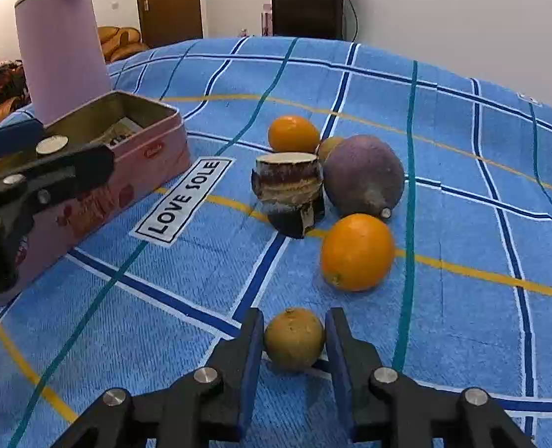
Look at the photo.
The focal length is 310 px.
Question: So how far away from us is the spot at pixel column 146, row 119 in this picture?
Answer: 26.8 centimetres

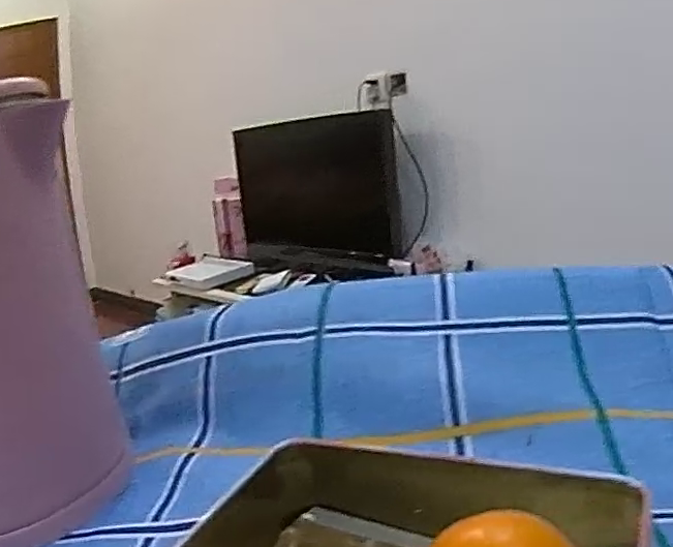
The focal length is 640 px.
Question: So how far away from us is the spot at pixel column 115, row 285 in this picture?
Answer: 398.0 centimetres

